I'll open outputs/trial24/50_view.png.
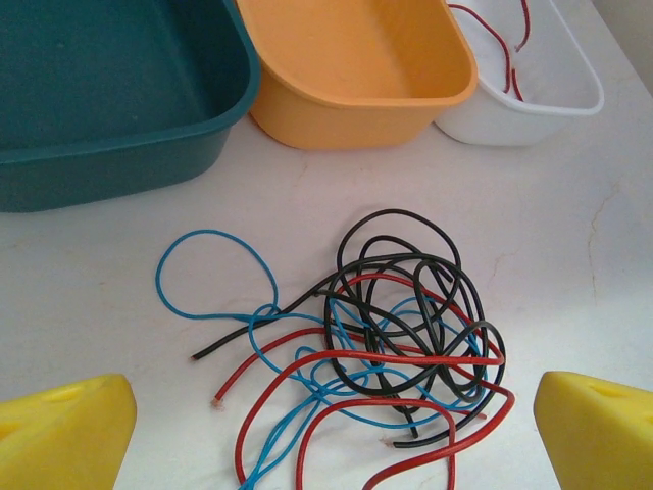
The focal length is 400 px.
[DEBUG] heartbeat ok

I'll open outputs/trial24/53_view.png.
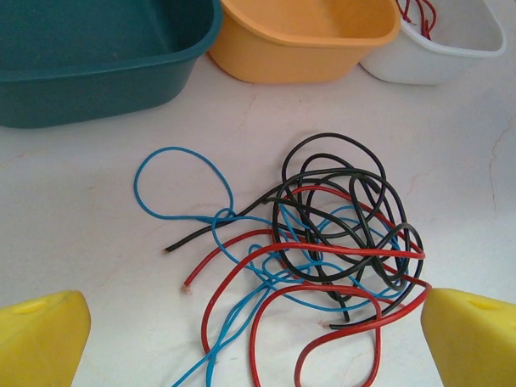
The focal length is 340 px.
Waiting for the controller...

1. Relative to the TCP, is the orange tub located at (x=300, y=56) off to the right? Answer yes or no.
Yes
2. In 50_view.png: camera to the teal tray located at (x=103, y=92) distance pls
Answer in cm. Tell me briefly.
23.7 cm.
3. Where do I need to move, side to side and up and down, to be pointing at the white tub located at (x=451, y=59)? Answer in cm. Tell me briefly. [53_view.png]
About 18.6 cm right and 4.2 cm up.
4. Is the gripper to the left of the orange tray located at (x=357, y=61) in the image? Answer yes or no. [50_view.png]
Yes
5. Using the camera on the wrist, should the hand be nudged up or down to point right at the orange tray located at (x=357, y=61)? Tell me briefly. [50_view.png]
Up, toward the orange tray located at (x=357, y=61).
